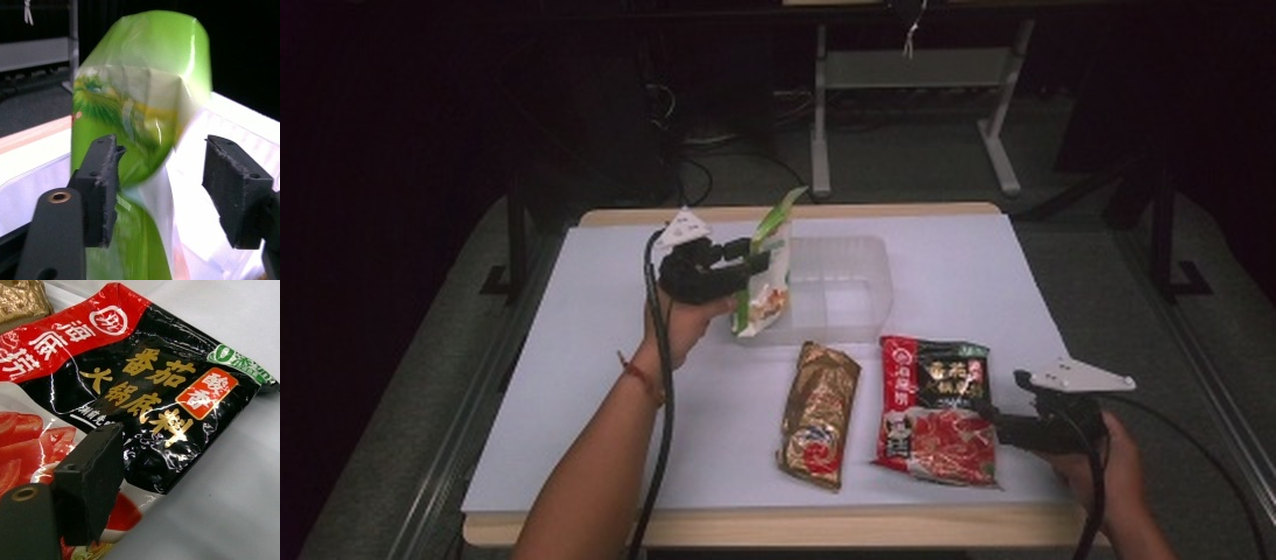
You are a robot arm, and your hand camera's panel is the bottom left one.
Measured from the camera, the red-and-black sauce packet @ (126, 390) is 14 cm away.
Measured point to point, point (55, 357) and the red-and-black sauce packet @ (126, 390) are 5 cm apart.
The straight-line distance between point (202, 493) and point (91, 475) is 8 cm.
